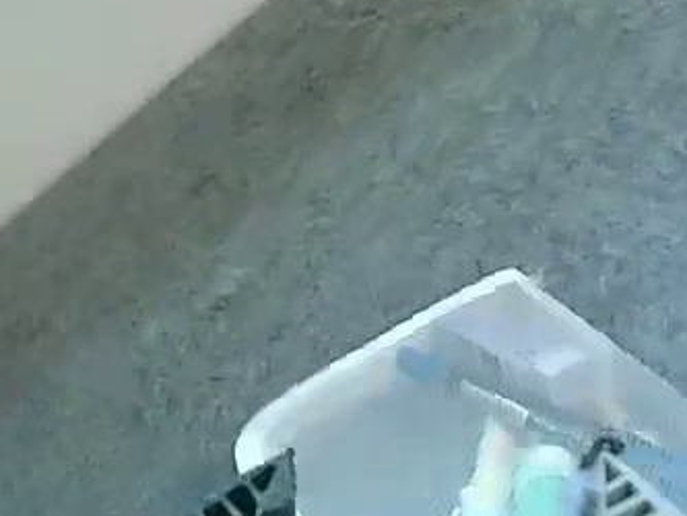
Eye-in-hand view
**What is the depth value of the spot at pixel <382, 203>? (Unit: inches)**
15.8

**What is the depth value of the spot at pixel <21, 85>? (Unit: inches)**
18.0

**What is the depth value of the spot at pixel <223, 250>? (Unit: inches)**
16.3

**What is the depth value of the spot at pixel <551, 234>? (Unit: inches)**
14.5

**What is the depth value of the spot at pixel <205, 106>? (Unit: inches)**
18.3

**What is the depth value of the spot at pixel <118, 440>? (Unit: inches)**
14.9

